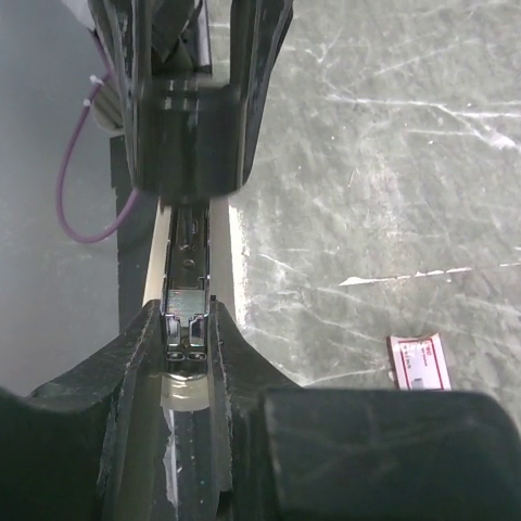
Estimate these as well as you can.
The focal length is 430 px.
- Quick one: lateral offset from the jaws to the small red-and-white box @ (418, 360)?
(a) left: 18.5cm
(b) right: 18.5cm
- b
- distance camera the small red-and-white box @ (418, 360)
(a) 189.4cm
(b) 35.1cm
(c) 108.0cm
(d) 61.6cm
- b
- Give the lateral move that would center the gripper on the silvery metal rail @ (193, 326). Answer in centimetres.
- Right: 0.3cm.
